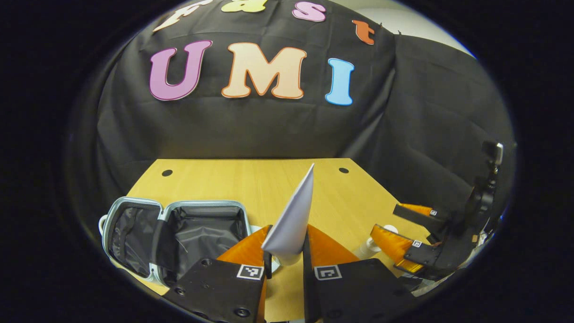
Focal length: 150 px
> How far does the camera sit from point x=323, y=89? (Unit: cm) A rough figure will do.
63 centimeters
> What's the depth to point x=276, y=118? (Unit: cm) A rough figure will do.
66 centimeters
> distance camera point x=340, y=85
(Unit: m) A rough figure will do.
0.64 meters
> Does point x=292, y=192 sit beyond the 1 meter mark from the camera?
no
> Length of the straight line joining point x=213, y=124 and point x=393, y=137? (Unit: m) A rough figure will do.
1.01 meters
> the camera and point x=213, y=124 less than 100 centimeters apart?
yes
